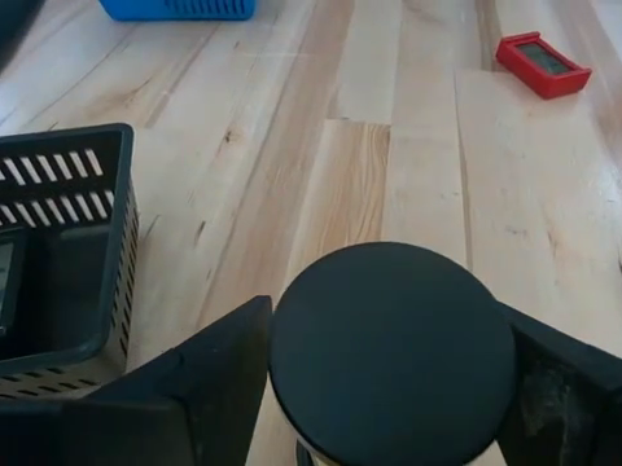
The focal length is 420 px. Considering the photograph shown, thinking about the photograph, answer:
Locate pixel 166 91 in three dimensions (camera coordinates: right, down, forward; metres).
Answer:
(-0.103, -0.102, 0.307)

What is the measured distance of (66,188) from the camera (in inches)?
8.07

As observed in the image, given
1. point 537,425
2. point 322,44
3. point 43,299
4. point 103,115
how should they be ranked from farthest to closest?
point 322,44
point 103,115
point 43,299
point 537,425

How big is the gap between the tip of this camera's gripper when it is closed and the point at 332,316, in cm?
3.2

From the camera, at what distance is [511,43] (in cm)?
31.1

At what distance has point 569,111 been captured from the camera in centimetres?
28.0

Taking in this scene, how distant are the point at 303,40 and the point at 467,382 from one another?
0.336 meters

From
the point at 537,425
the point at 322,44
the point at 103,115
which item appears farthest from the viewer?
the point at 322,44

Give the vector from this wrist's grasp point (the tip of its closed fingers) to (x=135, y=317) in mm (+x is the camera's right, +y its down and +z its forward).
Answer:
(-95, 18, 84)

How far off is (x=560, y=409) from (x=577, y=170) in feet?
0.741

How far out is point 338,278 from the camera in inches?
3.30

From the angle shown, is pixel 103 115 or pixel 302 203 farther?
pixel 103 115

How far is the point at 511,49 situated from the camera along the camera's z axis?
0.307 m

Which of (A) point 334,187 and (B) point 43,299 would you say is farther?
(A) point 334,187

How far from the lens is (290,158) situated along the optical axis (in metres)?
0.257

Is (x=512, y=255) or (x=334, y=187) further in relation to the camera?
(x=334, y=187)

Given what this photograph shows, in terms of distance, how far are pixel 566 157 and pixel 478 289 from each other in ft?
0.723

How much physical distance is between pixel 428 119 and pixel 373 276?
222mm

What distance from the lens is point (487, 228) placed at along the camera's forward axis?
0.716ft

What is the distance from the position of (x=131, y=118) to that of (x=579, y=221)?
28.4 cm

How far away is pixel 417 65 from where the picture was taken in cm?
32.2

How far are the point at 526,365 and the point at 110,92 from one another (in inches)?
12.66

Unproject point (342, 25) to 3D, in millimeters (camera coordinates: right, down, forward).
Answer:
(28, -182, 366)

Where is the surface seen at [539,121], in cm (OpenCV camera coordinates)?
(15.4, -7.6, 27.5)

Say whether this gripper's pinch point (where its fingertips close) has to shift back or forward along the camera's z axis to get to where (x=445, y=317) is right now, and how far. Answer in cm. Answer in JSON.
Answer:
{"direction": "back", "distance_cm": 3.1}

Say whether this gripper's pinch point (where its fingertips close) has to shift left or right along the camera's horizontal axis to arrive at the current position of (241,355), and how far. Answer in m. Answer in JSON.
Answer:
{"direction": "left", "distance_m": 0.029}

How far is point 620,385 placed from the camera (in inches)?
2.29
